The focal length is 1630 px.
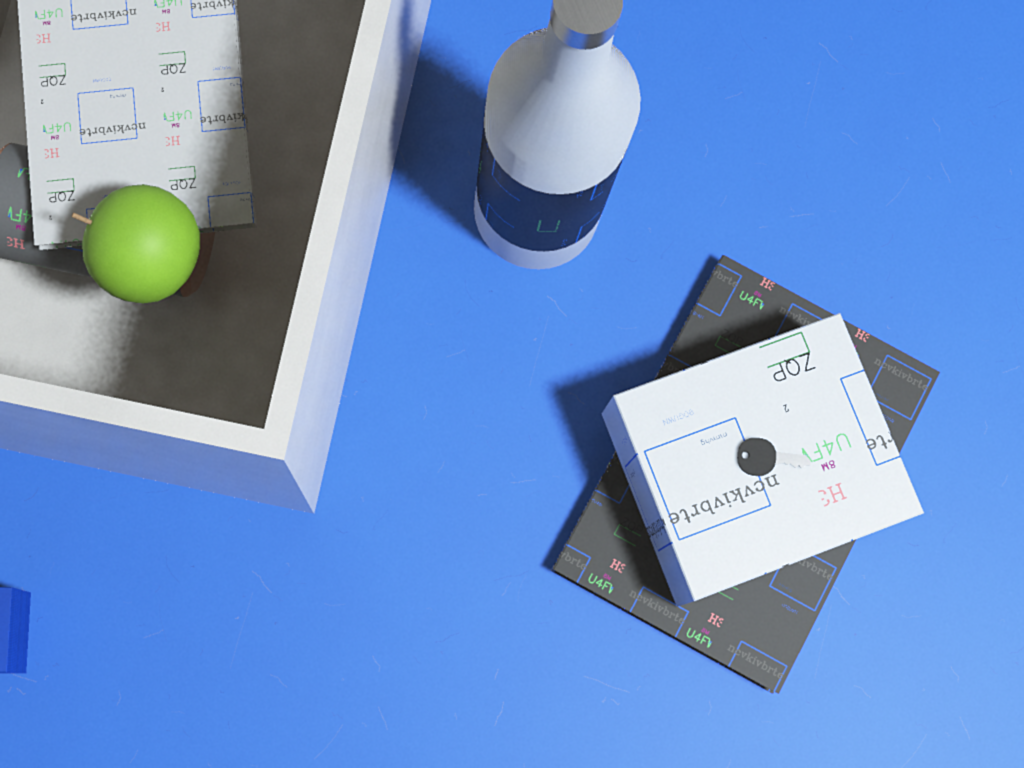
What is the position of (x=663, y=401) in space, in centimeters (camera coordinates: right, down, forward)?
(8.3, 1.0, 89.2)

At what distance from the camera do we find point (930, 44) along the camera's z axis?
1.02 m

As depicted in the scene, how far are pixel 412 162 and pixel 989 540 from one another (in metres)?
0.41

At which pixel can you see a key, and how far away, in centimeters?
[765,457], 88.6 centimeters

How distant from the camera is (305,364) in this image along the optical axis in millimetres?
738

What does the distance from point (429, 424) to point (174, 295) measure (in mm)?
169

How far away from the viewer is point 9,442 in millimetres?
899

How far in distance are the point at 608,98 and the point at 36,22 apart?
34.6 centimetres

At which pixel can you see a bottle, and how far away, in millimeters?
[555, 135], 778 millimeters

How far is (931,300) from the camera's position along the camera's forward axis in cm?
99.1

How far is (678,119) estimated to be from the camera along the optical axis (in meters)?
1.00

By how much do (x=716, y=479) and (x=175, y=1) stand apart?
15.79 inches

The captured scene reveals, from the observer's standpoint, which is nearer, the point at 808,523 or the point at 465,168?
the point at 808,523

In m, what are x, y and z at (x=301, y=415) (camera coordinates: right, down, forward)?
(-0.099, 0.015, 0.764)

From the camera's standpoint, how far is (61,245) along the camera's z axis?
89.8 centimetres

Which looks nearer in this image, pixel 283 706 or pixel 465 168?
pixel 283 706

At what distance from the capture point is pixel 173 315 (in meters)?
0.96

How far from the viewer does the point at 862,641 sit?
95.0 centimetres
